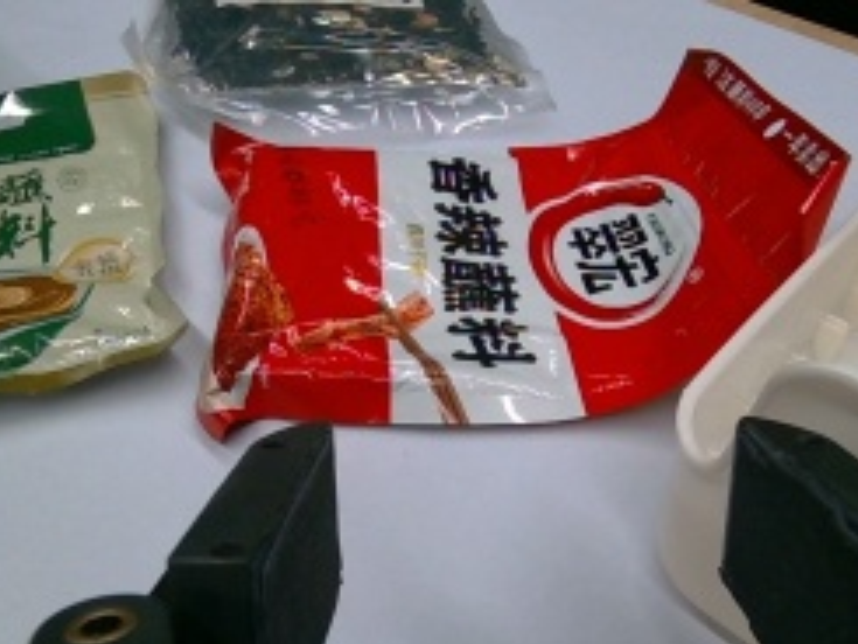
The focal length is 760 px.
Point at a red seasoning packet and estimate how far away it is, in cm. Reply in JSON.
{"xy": [488, 288], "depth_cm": 26.5}
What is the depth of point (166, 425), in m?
0.228
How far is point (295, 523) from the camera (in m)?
0.078
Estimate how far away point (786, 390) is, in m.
0.103
